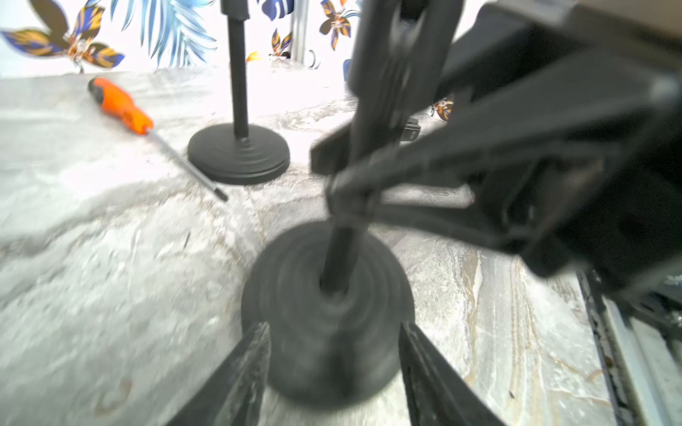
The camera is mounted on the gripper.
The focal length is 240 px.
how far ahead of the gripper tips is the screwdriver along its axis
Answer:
roughly 23.3cm
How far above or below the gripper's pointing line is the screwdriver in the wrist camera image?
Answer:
6.0cm up
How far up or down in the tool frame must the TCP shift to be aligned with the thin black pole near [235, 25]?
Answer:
12.2cm up
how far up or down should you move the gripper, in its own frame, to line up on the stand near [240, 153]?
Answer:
1.4cm up
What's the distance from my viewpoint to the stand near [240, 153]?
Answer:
roughly 26.2cm
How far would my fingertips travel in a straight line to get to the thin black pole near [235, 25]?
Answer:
roughly 23.8cm
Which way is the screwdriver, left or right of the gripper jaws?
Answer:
left
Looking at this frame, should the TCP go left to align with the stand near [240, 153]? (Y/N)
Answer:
Y
